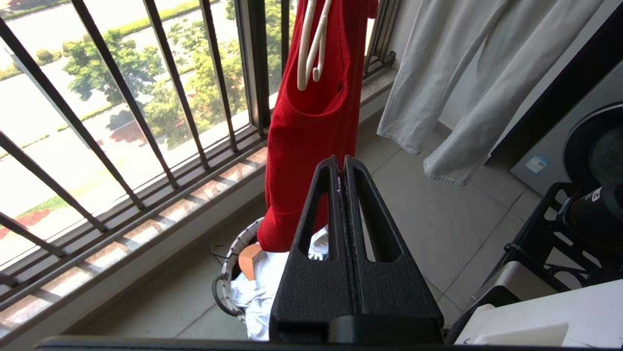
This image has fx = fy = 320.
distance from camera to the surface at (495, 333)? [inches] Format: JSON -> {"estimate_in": 14.2}
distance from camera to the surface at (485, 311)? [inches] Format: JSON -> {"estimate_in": 16.6}
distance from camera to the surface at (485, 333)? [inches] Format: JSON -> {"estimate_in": 14.9}
